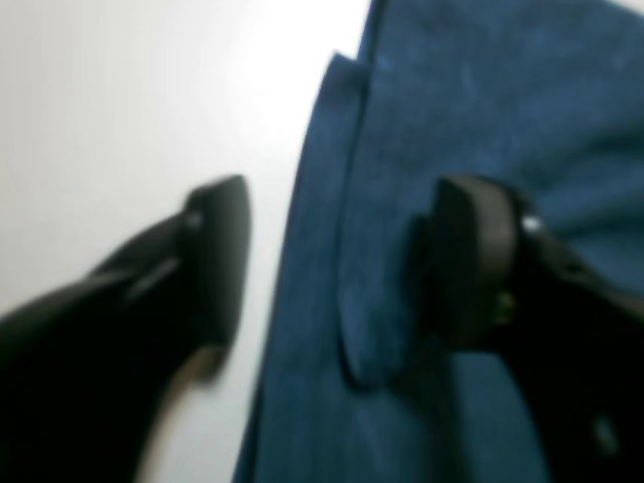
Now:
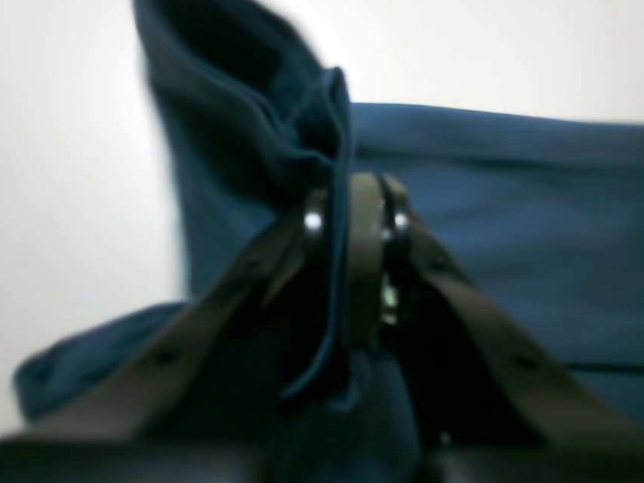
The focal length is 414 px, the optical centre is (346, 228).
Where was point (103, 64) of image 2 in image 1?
out of view
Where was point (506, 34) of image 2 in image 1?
out of view
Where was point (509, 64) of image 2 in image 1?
out of view
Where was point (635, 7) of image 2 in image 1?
out of view
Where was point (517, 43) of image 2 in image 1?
out of view
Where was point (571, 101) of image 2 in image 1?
out of view
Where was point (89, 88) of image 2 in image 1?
out of view
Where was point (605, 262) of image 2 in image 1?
out of view
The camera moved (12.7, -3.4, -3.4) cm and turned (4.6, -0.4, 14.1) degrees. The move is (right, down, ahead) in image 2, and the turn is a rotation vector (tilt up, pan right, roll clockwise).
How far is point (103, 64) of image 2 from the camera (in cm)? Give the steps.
Match in image 1: out of view, so can't triangulate
Depth: about 19.5 cm
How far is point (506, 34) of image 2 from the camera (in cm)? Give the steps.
Match in image 1: out of view, so can't triangulate
Depth: about 20.9 cm
